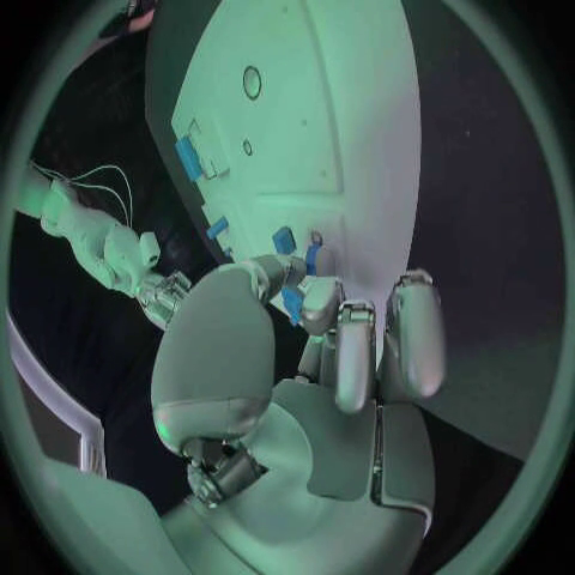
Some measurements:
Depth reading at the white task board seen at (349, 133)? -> 3.2 inches
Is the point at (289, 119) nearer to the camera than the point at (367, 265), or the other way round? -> The point at (289, 119)
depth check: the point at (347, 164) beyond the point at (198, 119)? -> No
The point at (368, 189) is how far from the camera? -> 3.8 inches
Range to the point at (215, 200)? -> 10.6 inches
